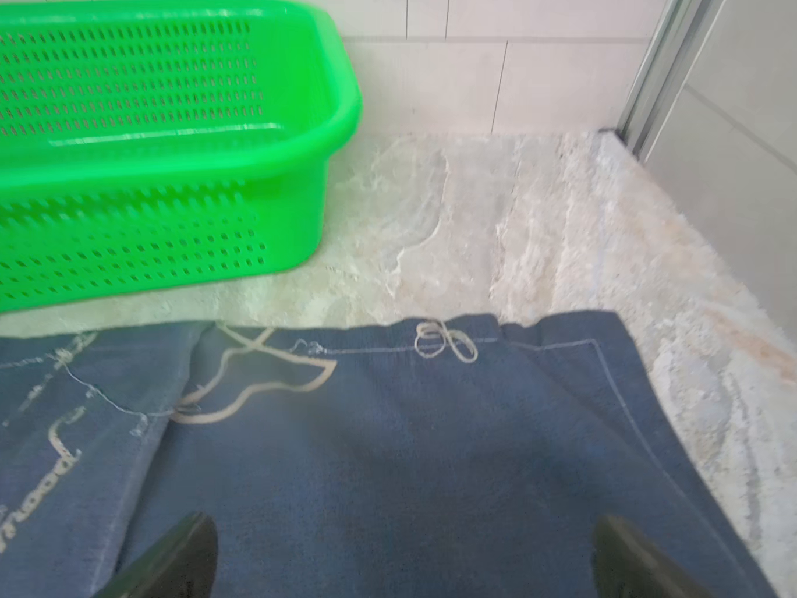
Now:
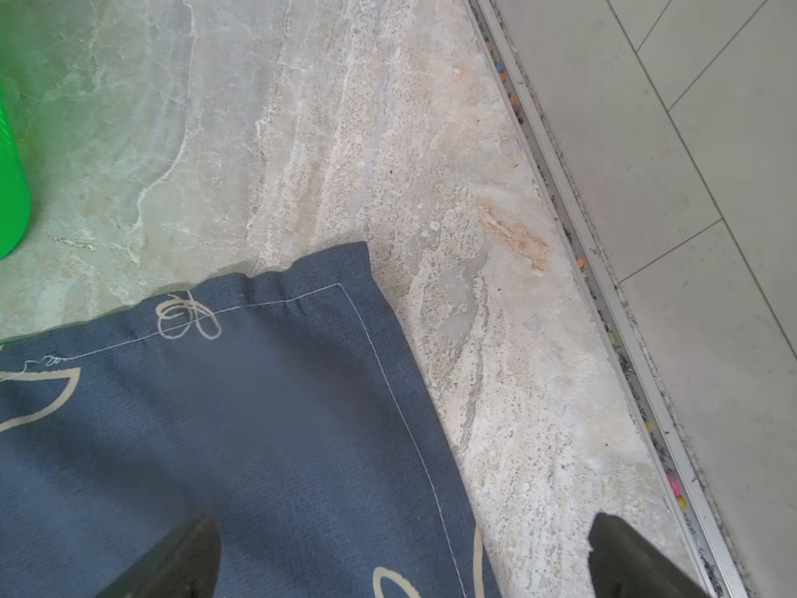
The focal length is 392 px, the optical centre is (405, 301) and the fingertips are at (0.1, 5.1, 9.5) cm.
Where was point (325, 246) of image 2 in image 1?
[572, 311]
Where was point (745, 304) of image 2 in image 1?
out of view
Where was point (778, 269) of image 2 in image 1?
out of view
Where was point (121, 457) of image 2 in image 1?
[366, 450]
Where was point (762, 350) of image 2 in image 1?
out of view
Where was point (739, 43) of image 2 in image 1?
out of view
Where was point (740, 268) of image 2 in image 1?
out of view
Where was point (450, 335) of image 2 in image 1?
[707, 418]
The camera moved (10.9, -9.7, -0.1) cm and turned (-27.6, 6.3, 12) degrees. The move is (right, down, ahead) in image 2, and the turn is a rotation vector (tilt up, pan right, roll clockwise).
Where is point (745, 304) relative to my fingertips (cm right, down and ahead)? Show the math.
Same point in image 1: out of view, so can't triangulate
Depth by eye ≈ 19.2 cm
Right of the camera = (x - centre x) · depth / focal length = (745 - 405) · 19.2 / 392 = 16.7 cm
Down from the camera = (y - centre y) · depth / focal length = (304 - 301) · 19.2 / 392 = 0.1 cm
Offset = (right, down, depth) - fingertips = (16.7, 0.1, 19.2) - (0.1, 5.1, 9.5) = (16.6, -5.0, 9.7) cm
Between the fingers? no
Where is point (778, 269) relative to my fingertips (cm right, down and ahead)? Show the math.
Same point in image 1: out of view, so can't triangulate
Depth by eye ≈ 17.3 cm
Right of the camera = (x - centre x) · depth / focal length = (778 - 405) · 17.3 / 392 = 16.5 cm
Down from the camera = (y - centre y) · depth / focal length = (269 - 301) · 17.3 / 392 = -1.4 cm
Offset = (right, down, depth) - fingertips = (16.5, -1.4, 17.3) - (0.1, 5.1, 9.5) = (16.4, -6.5, 7.8) cm
Between the fingers? no
